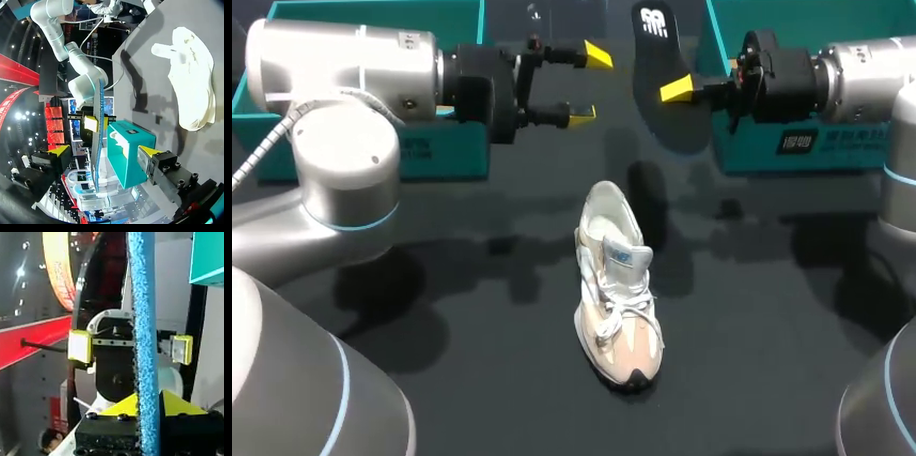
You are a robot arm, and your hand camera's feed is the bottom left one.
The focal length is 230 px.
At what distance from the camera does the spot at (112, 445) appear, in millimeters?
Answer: Approximately 80 mm.
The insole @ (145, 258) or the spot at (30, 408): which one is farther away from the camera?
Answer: The spot at (30, 408) is more distant.
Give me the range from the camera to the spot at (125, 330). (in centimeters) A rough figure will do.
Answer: The spot at (125, 330) sits about 28 cm away.
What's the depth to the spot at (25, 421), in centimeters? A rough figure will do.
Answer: 675 cm, roughly.
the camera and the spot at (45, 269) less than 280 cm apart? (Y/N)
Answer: N
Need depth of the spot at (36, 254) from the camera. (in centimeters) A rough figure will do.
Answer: Maybe 625 cm.
